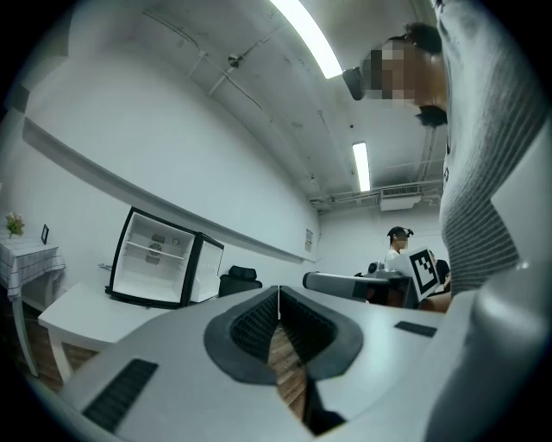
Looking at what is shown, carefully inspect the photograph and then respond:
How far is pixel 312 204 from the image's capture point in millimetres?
3663

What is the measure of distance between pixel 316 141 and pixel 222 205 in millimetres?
2008

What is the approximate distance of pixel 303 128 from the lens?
6.449 ft

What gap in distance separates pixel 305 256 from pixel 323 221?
1.440 meters

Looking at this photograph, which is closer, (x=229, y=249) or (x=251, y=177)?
(x=229, y=249)

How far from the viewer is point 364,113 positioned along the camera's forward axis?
150.3 cm

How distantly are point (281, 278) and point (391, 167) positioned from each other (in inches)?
133.39

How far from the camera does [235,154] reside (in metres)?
1.671

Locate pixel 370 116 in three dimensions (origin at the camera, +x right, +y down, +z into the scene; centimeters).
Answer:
(152.4, -173.0, 150.4)

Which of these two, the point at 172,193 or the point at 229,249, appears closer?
the point at 172,193

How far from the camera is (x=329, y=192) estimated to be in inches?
132.34

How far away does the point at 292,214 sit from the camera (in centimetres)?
277.9

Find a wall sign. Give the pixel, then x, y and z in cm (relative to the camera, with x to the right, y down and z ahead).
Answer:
[308,240], at (80.5, 46.8, 326.6)

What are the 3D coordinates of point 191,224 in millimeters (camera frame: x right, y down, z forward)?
(-922, 30, 1277)

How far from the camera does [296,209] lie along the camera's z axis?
2.912 meters

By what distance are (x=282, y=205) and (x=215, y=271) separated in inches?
70.70

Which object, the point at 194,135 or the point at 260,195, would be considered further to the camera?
the point at 260,195

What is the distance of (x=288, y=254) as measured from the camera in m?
2.627
